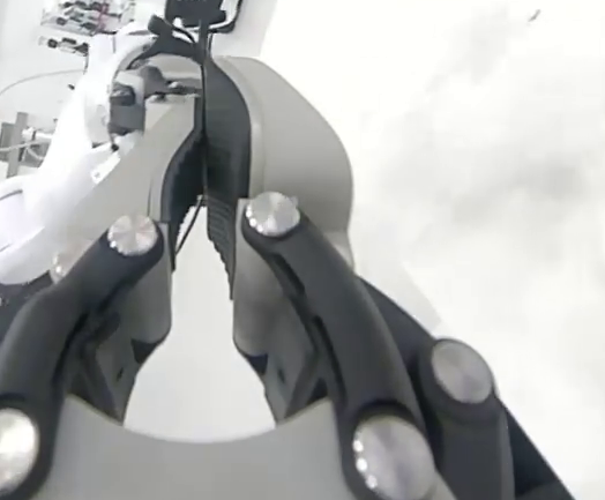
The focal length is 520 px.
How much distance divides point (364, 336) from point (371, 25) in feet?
1.552

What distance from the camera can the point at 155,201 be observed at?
9.3 centimetres

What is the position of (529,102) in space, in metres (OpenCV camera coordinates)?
(0.138, -0.095, 0.338)

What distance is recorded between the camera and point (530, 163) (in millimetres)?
340

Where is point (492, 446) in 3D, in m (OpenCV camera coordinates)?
(0.021, 0.021, 0.078)

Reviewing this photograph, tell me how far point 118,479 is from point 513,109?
0.344 metres

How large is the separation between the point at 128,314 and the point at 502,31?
1.160 feet

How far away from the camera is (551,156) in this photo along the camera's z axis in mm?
327

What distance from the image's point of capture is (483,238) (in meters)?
0.371

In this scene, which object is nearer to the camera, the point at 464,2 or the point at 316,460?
the point at 316,460

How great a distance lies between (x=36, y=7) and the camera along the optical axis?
5.762 m

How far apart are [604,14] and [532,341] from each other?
185 millimetres

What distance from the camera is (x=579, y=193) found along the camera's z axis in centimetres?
31.5

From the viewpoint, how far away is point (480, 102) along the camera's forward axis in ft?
1.220

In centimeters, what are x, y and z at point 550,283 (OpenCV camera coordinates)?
(13.1, 1.0, 33.2)

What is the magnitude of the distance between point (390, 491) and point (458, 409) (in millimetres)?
17

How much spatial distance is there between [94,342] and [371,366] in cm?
4.0

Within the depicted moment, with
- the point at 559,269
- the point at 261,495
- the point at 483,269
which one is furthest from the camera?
the point at 483,269

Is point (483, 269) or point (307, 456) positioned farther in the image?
point (483, 269)

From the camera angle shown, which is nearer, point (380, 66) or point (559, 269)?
point (559, 269)

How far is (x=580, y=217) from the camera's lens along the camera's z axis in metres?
0.315

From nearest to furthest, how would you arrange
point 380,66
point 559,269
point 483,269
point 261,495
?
point 261,495 → point 559,269 → point 483,269 → point 380,66

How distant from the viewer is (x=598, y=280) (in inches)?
12.15
